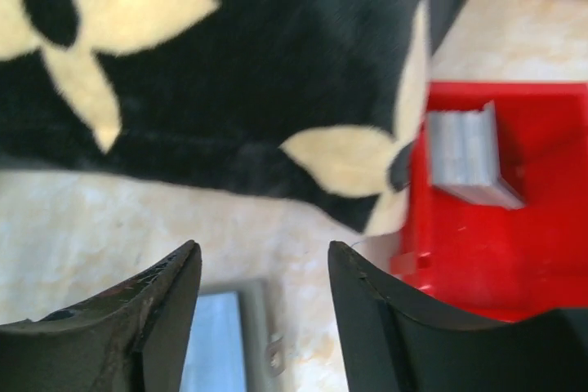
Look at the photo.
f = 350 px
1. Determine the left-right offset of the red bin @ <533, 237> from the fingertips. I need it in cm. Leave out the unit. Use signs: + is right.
20.2
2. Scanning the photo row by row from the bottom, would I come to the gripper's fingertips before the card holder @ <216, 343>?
no
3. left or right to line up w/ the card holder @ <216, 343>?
left
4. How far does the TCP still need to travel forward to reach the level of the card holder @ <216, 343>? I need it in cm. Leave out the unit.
0.8
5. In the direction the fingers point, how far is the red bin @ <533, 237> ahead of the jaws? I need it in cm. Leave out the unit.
6.9
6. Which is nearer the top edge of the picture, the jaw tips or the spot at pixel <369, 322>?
the jaw tips
